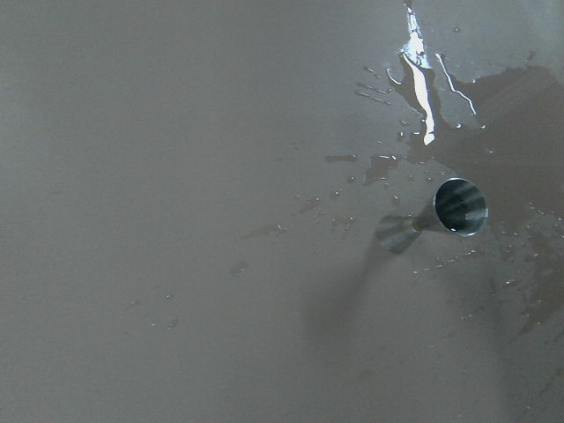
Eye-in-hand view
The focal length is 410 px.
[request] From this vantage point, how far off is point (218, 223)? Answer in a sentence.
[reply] The depth of point (218, 223) is 39.7 cm.
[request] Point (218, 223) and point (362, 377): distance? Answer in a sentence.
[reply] The distance of point (218, 223) from point (362, 377) is about 20.3 cm.
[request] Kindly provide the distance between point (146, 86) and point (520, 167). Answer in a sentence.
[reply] Point (146, 86) and point (520, 167) are 43.1 cm apart.
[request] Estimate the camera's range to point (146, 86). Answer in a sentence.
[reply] The depth at point (146, 86) is 41.2 cm.
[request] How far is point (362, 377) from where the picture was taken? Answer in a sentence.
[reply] The z-distance from the camera to point (362, 377) is 39.4 cm.
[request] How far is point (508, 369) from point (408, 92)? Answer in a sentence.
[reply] The vector from point (508, 369) to point (408, 92) has a length of 32.1 cm.
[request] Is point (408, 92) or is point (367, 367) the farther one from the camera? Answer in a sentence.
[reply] Comparing point (367, 367) and point (408, 92), the more distant object is point (408, 92).
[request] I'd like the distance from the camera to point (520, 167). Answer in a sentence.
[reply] Along the camera's viewing axis, point (520, 167) is 48.5 cm out.
